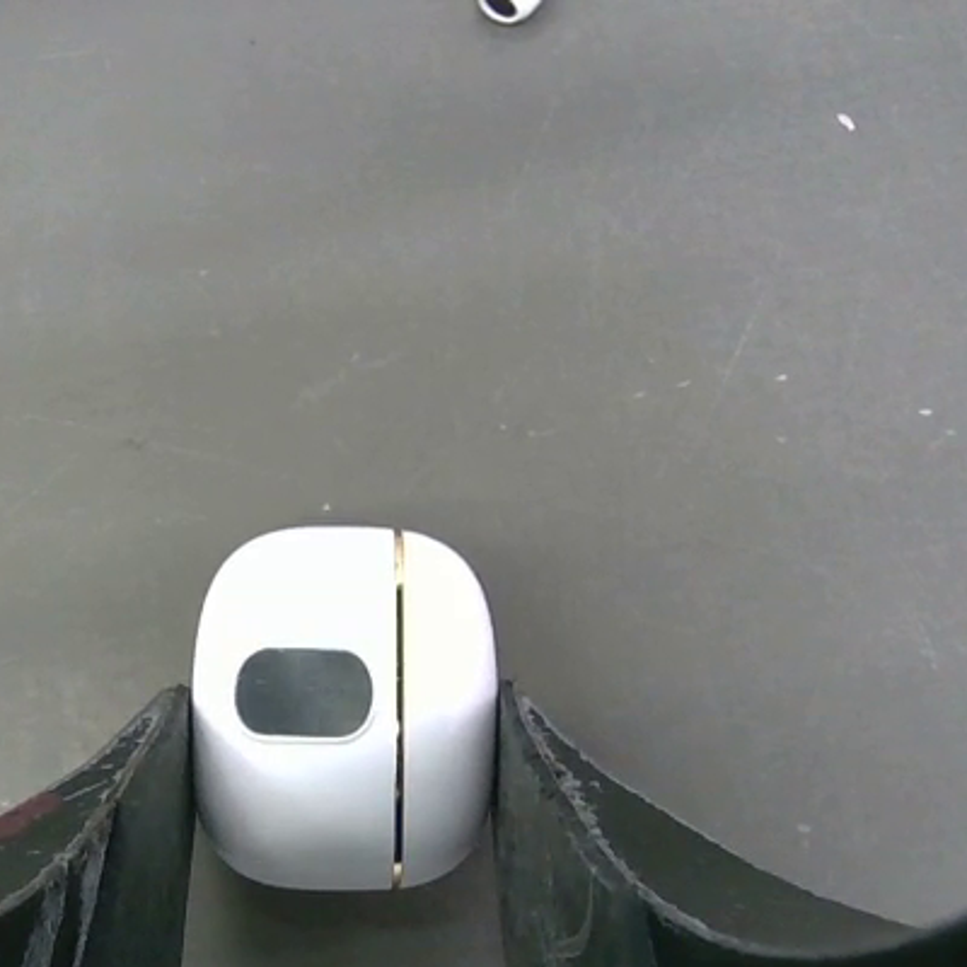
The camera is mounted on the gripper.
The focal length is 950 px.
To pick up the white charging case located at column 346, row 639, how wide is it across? ~42 mm
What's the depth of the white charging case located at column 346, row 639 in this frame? ~132 mm
